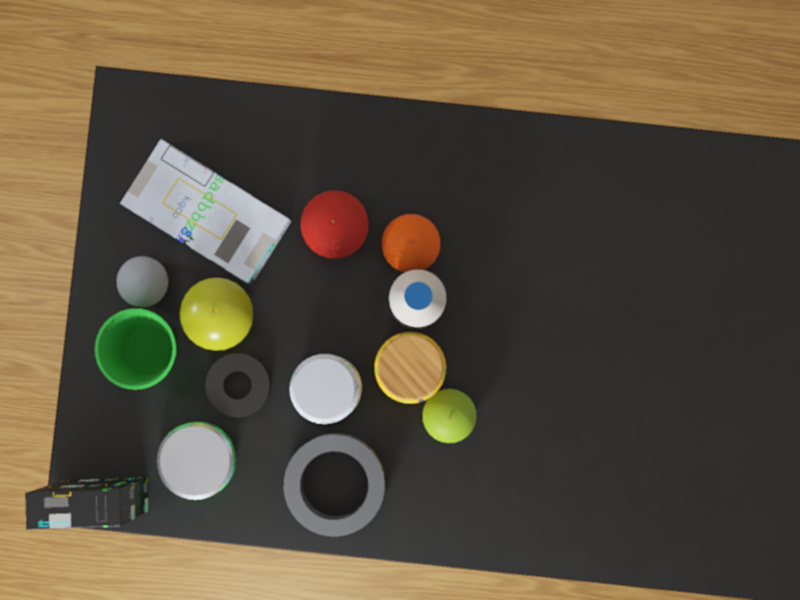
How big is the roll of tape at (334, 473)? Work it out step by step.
Physical size ≈ 11.2 cm
Edges: (334, 433), (334, 535)
Apparent size = 535 − 433 = 102 px
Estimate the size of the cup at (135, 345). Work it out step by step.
Physical size ≈ 8.6 cm
Edges: (135, 309), (135, 388)
Apparent size = 388 − 309 = 79 px
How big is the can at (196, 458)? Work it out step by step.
Physical size ≈ 8.6 cm
Edges: (168, 487), (223, 432)
Apparent size = √((223 − 168)² + (487 − 432)²) = 78 px
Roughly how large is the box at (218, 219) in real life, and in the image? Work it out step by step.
Physical size ≈ 17.3 cm
Edges: (140, 171), (271, 252)
Apparent size = √((271 − 140)² + (252 − 171)²) = 154 px
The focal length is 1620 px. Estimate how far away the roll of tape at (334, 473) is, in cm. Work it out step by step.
Depth = focal length × physical size / apparent size = 1620 × 11.2 / 102 = 177.9 cm
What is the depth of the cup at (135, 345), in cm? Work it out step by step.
Depth = focal length × physical size / apparent size = 1620 × 8.6 / 79 = 176.4 cm
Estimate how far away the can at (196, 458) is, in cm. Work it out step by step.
Depth = focal length × physical size / apparent size = 1620 × 8.6 / 78 = 178.6 cm
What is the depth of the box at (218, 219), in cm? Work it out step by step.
Depth = focal length × physical size / apparent size = 1620 × 17.3 / 154 = 182.0 cm
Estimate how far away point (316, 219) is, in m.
1.785
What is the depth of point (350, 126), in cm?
185.6
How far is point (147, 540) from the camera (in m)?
2.578
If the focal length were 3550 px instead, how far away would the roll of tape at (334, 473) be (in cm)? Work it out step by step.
Depth = focal length × physical size / apparent size = 3550 × 11.2 / 102 = 389.8 cm
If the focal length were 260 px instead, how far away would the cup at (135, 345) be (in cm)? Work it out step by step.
Depth = focal length × physical size / apparent size = 260 × 8.6 / 79 = 28.3 cm
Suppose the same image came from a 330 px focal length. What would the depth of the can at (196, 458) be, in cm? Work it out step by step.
Depth = focal length × physical size / apparent size = 330 × 8.6 / 78 = 36.4 cm
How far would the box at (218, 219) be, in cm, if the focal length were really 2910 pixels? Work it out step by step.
Depth = focal length × physical size / apparent size = 2910 × 17.3 / 154 = 326.9 cm
